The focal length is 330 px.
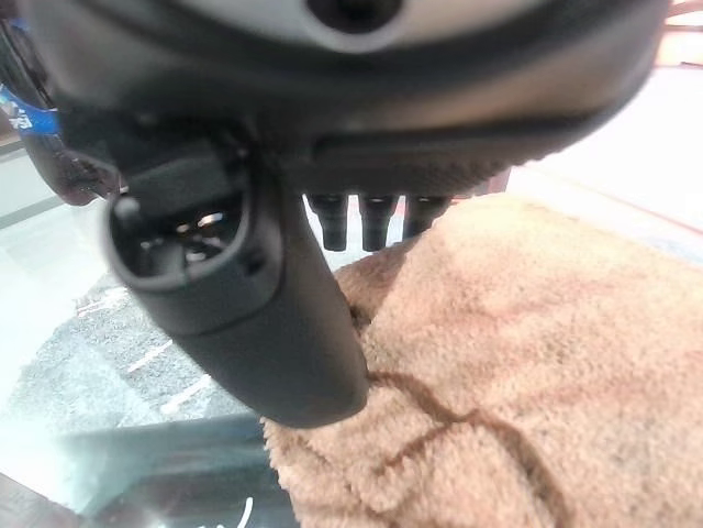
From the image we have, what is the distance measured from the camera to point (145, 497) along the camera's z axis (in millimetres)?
129

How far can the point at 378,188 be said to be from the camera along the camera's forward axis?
0.07 meters

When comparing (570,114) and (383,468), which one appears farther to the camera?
(383,468)

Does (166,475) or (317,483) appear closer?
(317,483)

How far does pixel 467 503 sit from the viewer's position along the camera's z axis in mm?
79

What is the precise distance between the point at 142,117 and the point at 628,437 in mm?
126

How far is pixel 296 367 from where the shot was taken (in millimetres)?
73

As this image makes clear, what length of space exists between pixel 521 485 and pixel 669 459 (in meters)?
0.04

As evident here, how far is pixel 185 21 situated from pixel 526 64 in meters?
0.04

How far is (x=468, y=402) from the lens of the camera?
3.57 inches

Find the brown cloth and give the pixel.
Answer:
(527,364)

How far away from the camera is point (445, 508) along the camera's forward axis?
79 millimetres

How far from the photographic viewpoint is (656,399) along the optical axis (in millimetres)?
90

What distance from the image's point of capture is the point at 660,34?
0.05 metres

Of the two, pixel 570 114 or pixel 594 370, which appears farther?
pixel 594 370

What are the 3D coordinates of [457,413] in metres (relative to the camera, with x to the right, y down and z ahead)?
(0.030, 0.038, 0.090)

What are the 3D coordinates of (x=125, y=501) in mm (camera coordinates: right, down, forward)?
(-86, 89, 130)

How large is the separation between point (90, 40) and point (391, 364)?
0.09 metres
